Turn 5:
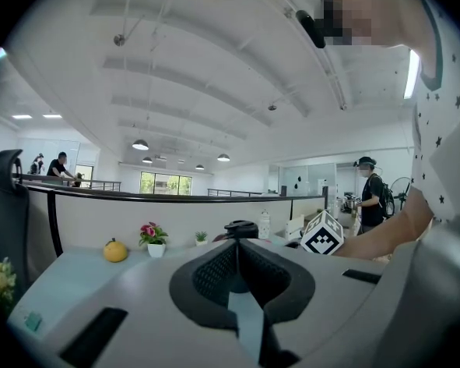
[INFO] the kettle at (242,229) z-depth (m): 0.3
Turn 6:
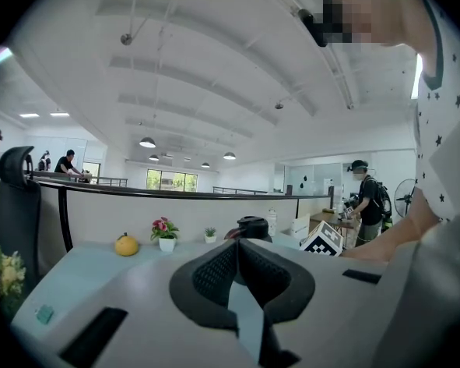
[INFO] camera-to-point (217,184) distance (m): 6.1
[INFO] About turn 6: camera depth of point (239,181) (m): 5.5
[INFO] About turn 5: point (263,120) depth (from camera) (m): 4.0
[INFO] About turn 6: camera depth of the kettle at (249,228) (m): 0.3
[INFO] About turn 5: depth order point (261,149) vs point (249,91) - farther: point (261,149)
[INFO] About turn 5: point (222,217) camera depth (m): 0.7
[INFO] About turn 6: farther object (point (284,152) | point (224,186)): point (224,186)
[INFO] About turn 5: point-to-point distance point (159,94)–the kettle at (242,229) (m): 4.2
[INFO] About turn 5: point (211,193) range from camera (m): 5.9
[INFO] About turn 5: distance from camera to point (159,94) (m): 2.7
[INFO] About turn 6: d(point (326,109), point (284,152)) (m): 2.1
